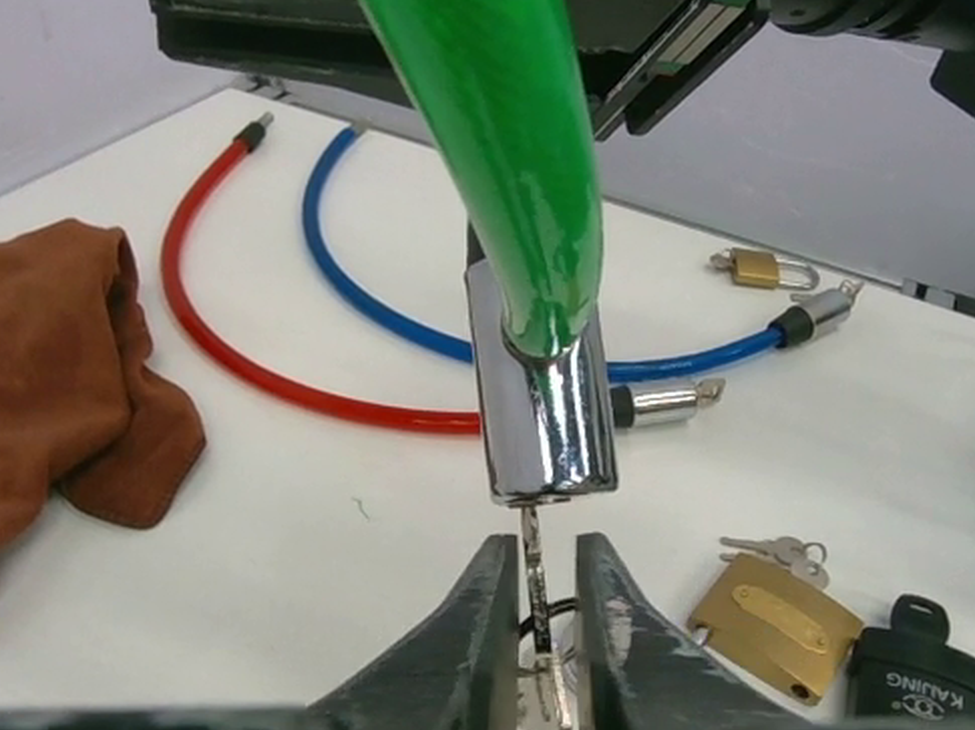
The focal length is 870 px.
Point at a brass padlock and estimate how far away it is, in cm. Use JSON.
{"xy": [781, 630], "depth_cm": 39.0}
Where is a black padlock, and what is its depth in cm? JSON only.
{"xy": [917, 676], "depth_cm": 36.8}
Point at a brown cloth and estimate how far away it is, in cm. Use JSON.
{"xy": [29, 409], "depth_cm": 43.8}
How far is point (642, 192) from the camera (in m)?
0.77
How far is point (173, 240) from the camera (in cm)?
59.1
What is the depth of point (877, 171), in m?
0.68
